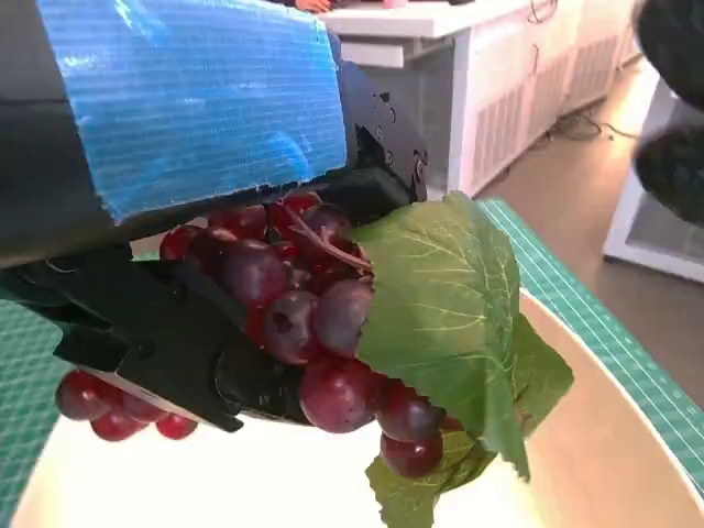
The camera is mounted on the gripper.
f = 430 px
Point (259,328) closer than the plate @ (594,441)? yes
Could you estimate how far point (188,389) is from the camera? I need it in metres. about 0.087 metres
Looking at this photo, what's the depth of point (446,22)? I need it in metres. about 1.190 metres
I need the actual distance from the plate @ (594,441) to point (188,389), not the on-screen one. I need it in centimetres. about 17.6 centimetres
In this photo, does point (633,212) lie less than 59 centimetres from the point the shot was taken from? no
